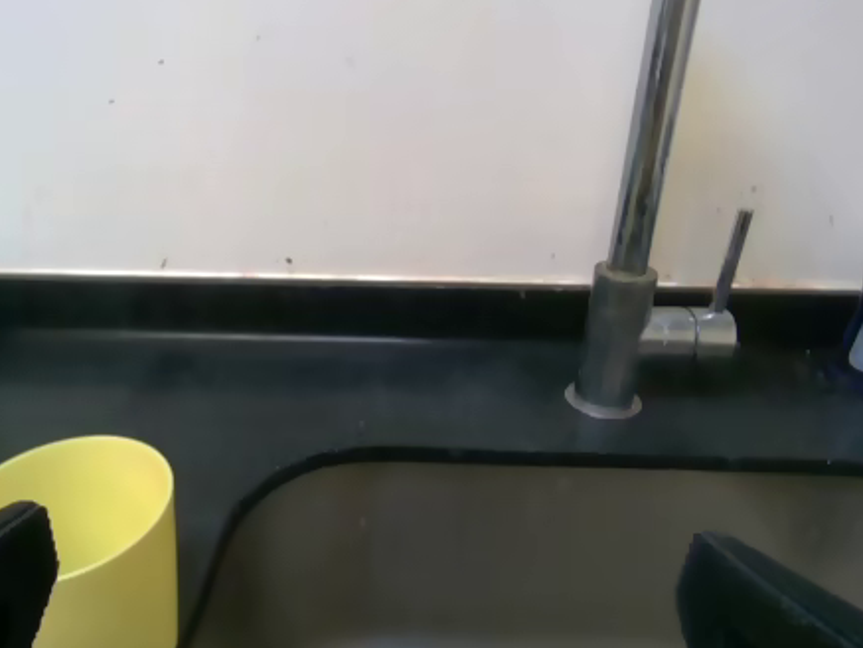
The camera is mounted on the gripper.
In the photo, the faucet appears, relative to the yellow cup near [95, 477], more to the right.
To place the faucet at the steel sink basin near [411, 567], the robot would have to move it horizontally to the left in the image.
Considering only the image's vertical axis, the way the faucet lies from the yellow cup is up.
the on-screen vertical direction for getting the faucet to the steel sink basin near [411, 567] is down
Relative to the steel sink basin near [411, 567], the yellow cup in camera depth is closer.
